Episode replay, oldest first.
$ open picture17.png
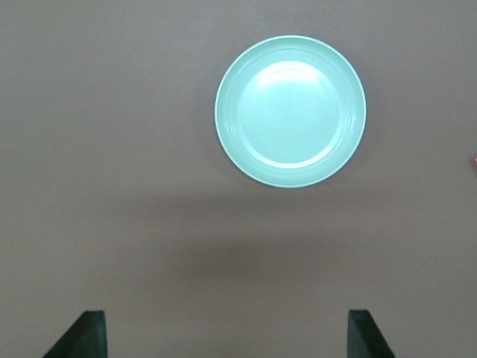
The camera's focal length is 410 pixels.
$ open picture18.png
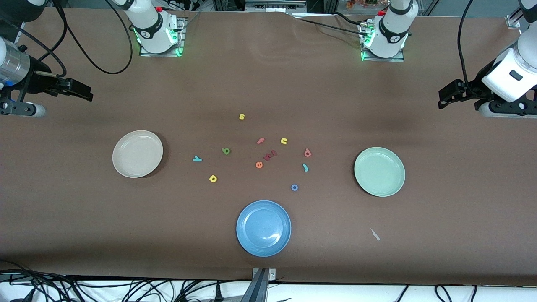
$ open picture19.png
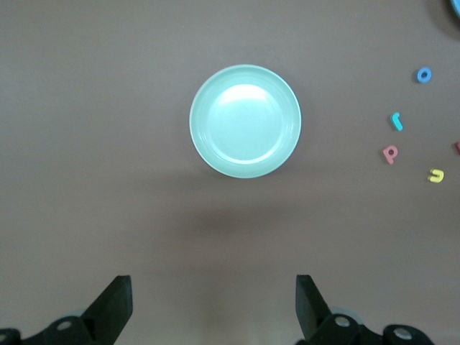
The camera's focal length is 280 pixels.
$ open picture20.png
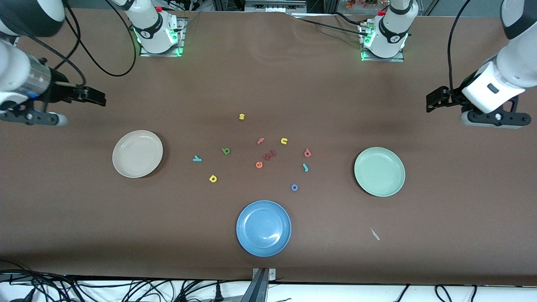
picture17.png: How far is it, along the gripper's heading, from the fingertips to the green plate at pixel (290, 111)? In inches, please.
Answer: 15.8
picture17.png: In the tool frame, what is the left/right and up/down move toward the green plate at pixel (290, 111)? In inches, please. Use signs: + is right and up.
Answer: [2.3, 3.8]
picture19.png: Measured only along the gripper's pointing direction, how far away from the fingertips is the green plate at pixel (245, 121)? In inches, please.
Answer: 14.2
